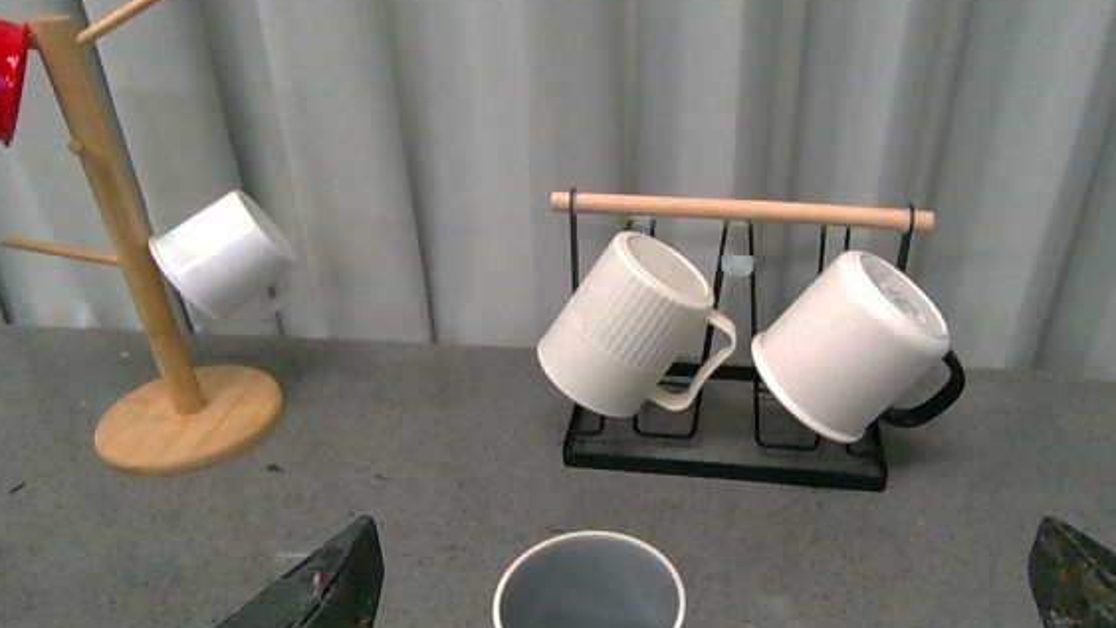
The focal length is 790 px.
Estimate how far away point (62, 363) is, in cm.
68.0
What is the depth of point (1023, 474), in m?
0.555
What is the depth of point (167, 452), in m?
0.558
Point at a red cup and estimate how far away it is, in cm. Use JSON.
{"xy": [10, 38], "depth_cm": 42.9}
